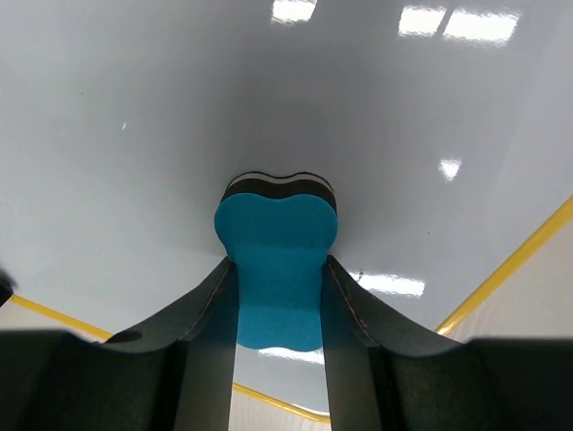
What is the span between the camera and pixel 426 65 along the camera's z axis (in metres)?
0.115

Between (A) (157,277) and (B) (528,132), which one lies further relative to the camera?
(A) (157,277)

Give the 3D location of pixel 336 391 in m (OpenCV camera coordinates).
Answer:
(0.013, 0.046, 0.098)

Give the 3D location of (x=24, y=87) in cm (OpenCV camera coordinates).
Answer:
(-9.3, -4.5, 13.3)

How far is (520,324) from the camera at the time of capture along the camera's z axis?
162 mm

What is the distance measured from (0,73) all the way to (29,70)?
1.2cm

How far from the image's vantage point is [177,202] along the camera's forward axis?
15.1 cm

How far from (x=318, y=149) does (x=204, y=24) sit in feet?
0.177

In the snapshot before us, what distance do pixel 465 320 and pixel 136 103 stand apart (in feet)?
0.524

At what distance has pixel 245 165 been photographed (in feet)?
0.458

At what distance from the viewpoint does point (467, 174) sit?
131 mm

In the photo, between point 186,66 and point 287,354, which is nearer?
point 186,66

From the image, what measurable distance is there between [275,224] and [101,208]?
0.079 meters

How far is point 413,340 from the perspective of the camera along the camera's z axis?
2.80 inches

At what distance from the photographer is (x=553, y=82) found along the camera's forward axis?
11.3cm

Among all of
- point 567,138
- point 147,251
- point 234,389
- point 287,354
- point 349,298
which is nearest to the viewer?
point 349,298

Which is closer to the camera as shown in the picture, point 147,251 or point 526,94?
point 526,94

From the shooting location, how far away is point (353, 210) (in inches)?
5.65

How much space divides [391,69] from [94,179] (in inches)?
4.63

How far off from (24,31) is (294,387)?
19.6cm

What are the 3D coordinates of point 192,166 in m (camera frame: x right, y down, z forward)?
(-0.035, -0.018, 0.142)

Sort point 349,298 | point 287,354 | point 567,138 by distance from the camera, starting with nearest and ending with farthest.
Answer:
point 349,298 → point 567,138 → point 287,354

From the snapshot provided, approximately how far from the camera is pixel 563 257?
14.3 centimetres
